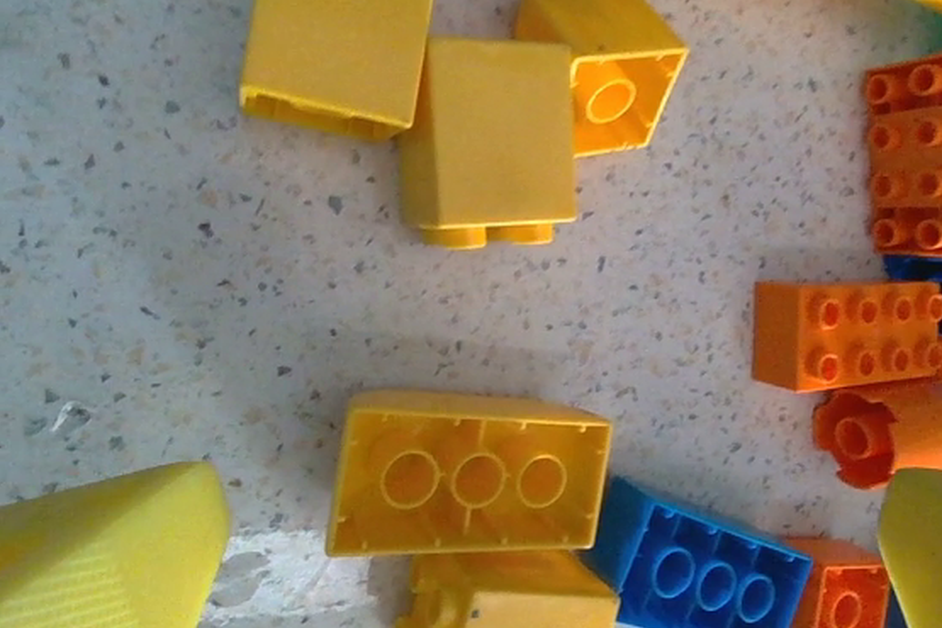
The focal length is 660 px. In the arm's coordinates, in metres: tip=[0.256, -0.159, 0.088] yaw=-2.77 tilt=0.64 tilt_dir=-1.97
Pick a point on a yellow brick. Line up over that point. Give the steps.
Yellow brick: pixel (469, 474)
Where the gripper would land: (428, 404)
Error right in the image ≈ 0.010 m
Error up in the image ≈ -0.017 m
Image right, in the arm's axes = (cos(yaw), sin(yaw)) = (cos(-2.77), sin(-2.77)) = (-0.932, -0.363)
Image up, in the arm's axes = (-sin(yaw), cos(yaw)) = (0.363, -0.932)
Move = error right * image right + error up * image up = 0.010 * (-0.932, -0.363) + (-0.017) * (0.363, -0.932) = (-0.015, 0.012) m
Goal = tip + move = (0.256, -0.159) + (-0.015, 0.012) = (0.241, -0.147) m
Distance to move = sqrt((-0.015)^2 + 0.012^2) = 0.019 m
Lined up already (within 0.02 m)? 0.019 < 0.02, so yes
